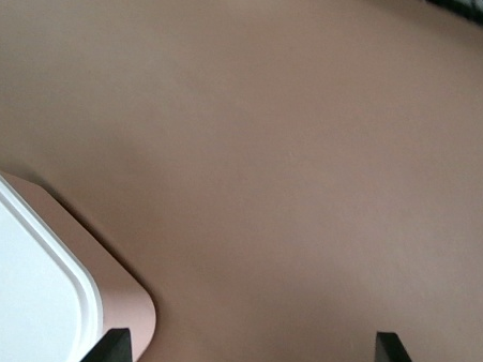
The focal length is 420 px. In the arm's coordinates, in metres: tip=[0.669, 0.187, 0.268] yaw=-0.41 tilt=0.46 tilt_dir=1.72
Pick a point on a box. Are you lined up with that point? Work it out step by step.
Box: pixel (4, 285)
Spot straight below the gripper: (342, 317)
Offset right in the picture ≈ -0.264 m
Offset up in the picture ≈ 0.033 m
Picture right, in the arm's axes = (cos(yaw), sin(yaw)) = (cos(-0.41), sin(-0.41)) = (0.917, -0.399)
Picture up, in the arm's axes = (-sin(yaw), cos(yaw)) = (0.399, 0.917)
Move = offset right × picture right + offset up × picture up = -0.264 × (0.917, -0.399) + 0.033 × (0.399, 0.917) = (-0.229, 0.136) m
New position = tip + move = (0.669, 0.187) + (-0.229, 0.136) = (0.440, 0.323) m
Length of the move = √((-0.229)² + 0.136²) = 0.266 m
Lined up (within 0.02 m)? 0.266 ≥ 0.02, so no
